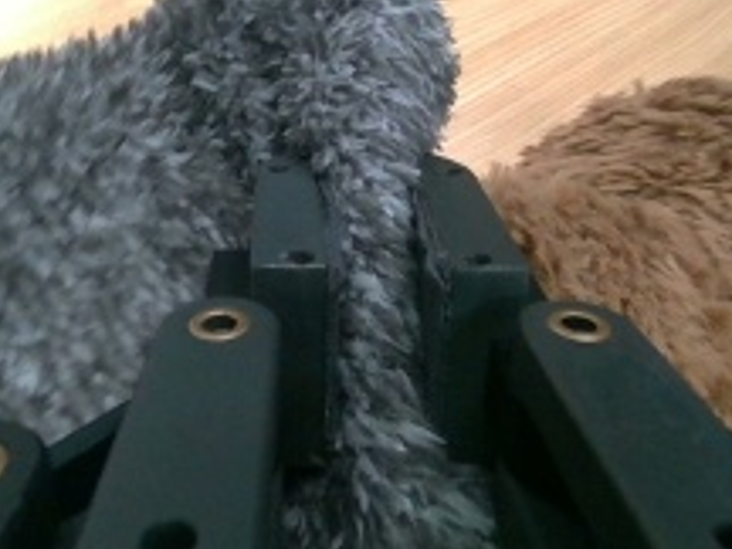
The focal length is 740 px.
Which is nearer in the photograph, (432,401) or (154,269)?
(432,401)

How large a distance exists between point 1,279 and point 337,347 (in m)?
0.097

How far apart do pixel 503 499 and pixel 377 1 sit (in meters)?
0.076

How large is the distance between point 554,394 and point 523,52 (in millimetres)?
258

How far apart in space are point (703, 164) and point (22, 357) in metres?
0.151

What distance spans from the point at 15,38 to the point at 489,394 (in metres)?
0.226

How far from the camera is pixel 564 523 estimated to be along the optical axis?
0.072 m

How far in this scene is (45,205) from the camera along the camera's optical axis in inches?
6.28

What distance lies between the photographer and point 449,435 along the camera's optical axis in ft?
0.288

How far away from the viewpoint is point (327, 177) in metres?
0.104

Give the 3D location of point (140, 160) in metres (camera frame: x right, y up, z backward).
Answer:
(-0.050, 0.025, -0.160)

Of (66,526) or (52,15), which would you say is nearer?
(66,526)

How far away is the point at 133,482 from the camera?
2.17 inches

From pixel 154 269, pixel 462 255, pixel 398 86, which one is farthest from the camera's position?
pixel 154 269

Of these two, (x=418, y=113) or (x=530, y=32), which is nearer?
(x=418, y=113)

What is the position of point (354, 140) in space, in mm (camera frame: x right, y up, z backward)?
(-2, 19, -105)

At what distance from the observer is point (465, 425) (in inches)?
3.44

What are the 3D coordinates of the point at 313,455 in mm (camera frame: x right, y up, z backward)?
(-7, -22, -90)

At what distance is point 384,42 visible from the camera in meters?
0.111

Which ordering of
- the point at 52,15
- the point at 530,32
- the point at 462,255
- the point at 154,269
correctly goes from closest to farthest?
the point at 462,255 < the point at 154,269 < the point at 52,15 < the point at 530,32

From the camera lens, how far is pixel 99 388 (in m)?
0.146

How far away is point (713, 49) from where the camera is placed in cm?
33.3
